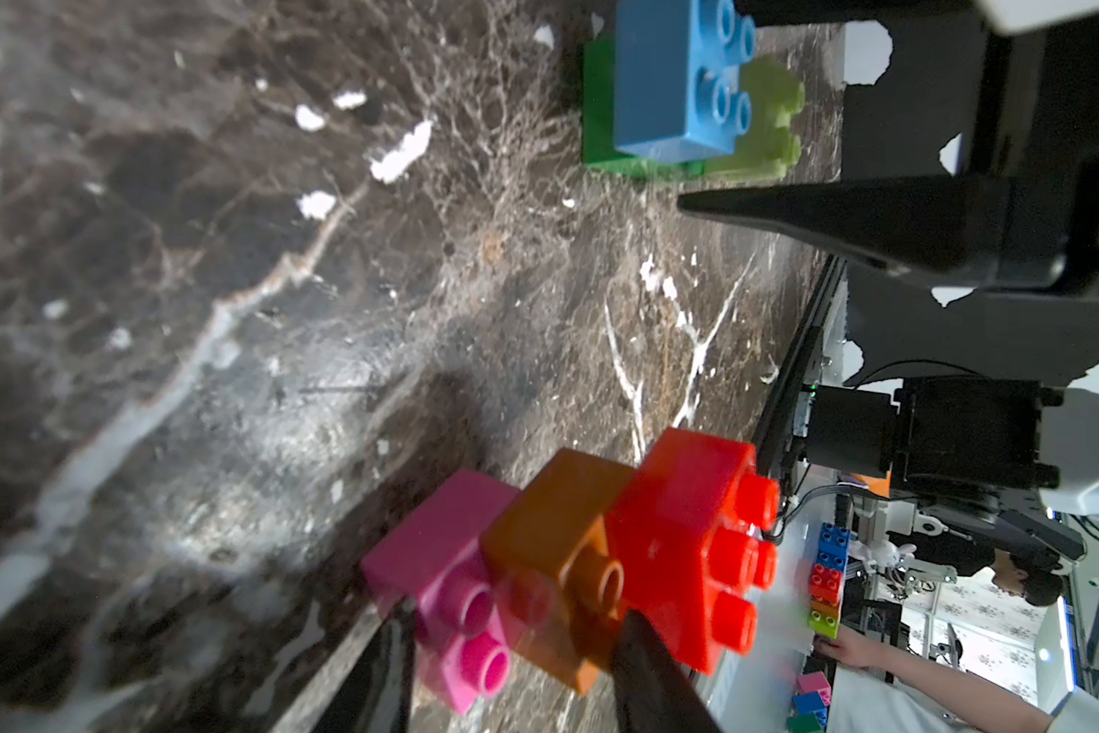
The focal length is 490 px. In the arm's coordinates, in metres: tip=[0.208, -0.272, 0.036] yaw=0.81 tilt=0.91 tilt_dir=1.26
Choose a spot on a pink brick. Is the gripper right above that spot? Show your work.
Pink brick: pixel (425, 563)
Going straight down, the gripper lands at: (504, 633)
Error right in the picture ≈ -0.010 m
Error up in the picture ≈ 0.013 m
Picture right, in the arm's axes = (cos(yaw), sin(yaw)) = (cos(0.81), sin(0.81)) = (0.689, 0.724)
Picture up, in the arm's axes = (-sin(yaw), cos(yaw)) = (-0.724, 0.689)
Move = error right · picture right + error up · picture up = -0.010 · (0.689, 0.724) + 0.013 · (-0.724, 0.689) = (-0.016, 0.002) m
Target = tip + move = (0.208, -0.272) + (-0.016, 0.002) = (0.192, -0.270) m
Distance to move = √((-0.016)² + 0.002²) = 0.016 m
Lined up (within 0.02 m)? 0.016 < 0.02, so yes
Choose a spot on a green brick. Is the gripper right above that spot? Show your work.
Green brick: pixel (596, 53)
Going straight down, the gripper lands at: (504, 633)
Error right in the picture ≈ 0.063 m
Error up in the picture ≈ 0.124 m
Picture right, in the arm's axes = (cos(yaw), sin(yaw)) = (cos(0.81), sin(0.81)) = (0.689, 0.724)
Picture up, in the arm's axes = (-sin(yaw), cos(yaw)) = (-0.724, 0.689)
Move = error right · picture right + error up · picture up = 0.063 · (0.689, 0.724) + 0.124 · (-0.724, 0.689) = (-0.046, 0.131) m
Target = tip + move = (0.208, -0.272) + (-0.046, 0.131) = (0.162, -0.141) m
Distance to move = √((-0.046)² + 0.131²) = 0.139 m
Lined up (within 0.02 m)? 0.139 ≥ 0.02, so no
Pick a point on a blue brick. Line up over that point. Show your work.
Blue brick: pixel (684, 44)
Going straight down, the gripper lands at: (504, 633)
Error right in the picture ≈ 0.047 m
Error up in the picture ≈ 0.111 m
Picture right, in the arm's axes = (cos(yaw), sin(yaw)) = (cos(0.81), sin(0.81)) = (0.689, 0.724)
Picture up, in the arm's axes = (-sin(yaw), cos(yaw)) = (-0.724, 0.689)
Move = error right · picture right + error up · picture up = 0.047 · (0.689, 0.724) + 0.111 · (-0.724, 0.689) = (-0.048, 0.111) m
Target = tip + move = (0.208, -0.272) + (-0.048, 0.111) = (0.160, -0.161) m
Distance to move = √((-0.048)² + 0.111²) = 0.121 m
Lined up before moving (within 0.02 m)? 0.121 ≥ 0.02, so no
